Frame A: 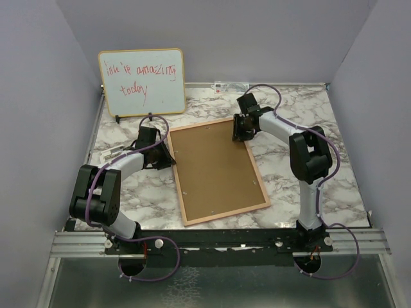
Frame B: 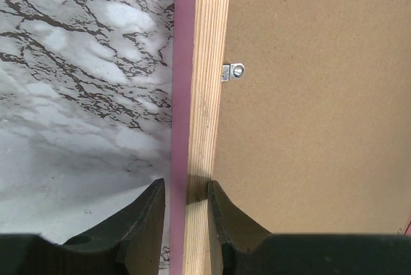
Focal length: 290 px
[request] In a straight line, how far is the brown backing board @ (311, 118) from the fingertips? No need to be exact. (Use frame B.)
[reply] 10 centimeters
